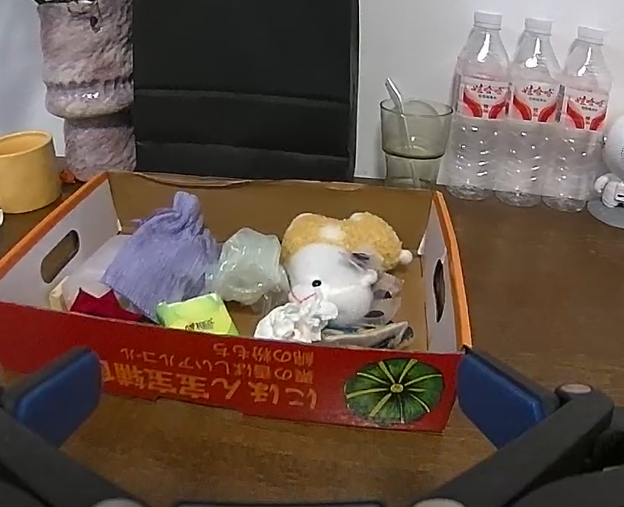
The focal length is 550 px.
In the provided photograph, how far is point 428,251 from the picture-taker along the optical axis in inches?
19.18

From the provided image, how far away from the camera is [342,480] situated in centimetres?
30.5

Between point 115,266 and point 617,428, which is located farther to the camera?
point 115,266

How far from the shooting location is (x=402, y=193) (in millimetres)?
497

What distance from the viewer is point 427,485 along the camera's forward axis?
303mm

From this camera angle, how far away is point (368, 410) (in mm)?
331

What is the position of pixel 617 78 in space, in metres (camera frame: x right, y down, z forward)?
(0.388, -0.213, 0.586)

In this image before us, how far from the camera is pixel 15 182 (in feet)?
1.886

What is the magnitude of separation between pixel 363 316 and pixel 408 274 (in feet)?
0.364

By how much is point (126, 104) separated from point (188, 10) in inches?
5.98

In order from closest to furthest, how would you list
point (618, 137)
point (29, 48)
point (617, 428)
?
point (617, 428) < point (618, 137) < point (29, 48)

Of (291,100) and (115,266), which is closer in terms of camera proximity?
(115,266)

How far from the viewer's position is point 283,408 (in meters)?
0.337

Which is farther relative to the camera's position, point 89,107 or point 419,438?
point 89,107

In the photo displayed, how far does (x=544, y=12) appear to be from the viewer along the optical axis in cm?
57.0

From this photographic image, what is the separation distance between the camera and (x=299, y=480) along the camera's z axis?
0.997 feet

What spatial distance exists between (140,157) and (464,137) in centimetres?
38.7

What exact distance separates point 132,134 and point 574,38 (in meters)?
0.578

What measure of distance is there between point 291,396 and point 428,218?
0.802ft

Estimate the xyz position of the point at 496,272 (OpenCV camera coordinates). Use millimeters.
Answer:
(180, 20, 513)

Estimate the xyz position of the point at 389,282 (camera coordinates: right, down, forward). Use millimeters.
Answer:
(66, 25, 462)

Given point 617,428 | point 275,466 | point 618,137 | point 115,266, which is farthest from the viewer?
point 618,137

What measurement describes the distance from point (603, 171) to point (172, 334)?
563mm
